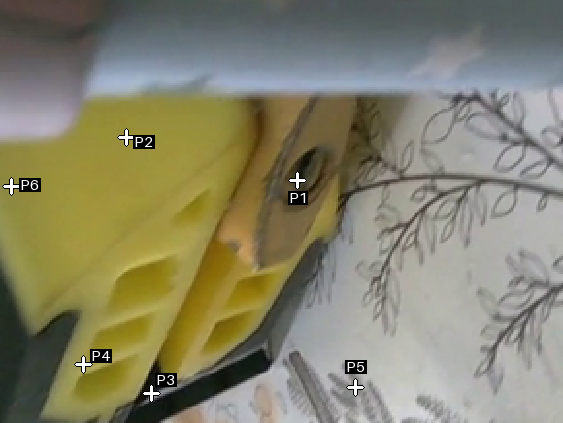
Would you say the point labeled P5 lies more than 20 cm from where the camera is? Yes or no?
no
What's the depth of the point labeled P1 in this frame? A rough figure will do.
10 cm, roughly.
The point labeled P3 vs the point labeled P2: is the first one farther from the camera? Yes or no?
yes
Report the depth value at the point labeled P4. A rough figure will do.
About 10 cm from the camera.
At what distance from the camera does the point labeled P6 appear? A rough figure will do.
Looks like 9 cm.
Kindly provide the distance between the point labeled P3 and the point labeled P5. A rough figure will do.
~4 cm
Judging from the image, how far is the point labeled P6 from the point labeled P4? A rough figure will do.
I'd say 3 cm.
